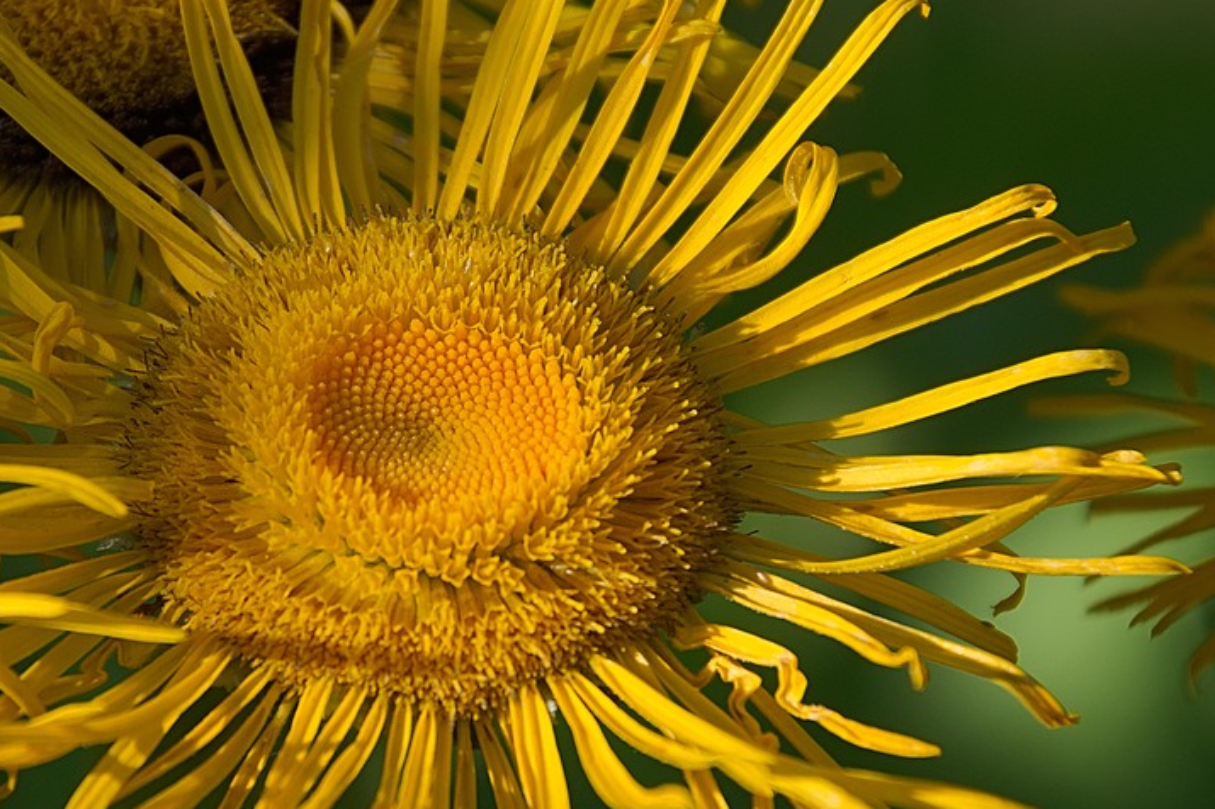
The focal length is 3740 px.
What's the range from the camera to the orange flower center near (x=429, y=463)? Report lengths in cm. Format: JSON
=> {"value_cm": 17.9}
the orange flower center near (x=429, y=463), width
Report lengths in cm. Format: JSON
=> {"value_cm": 2.9}
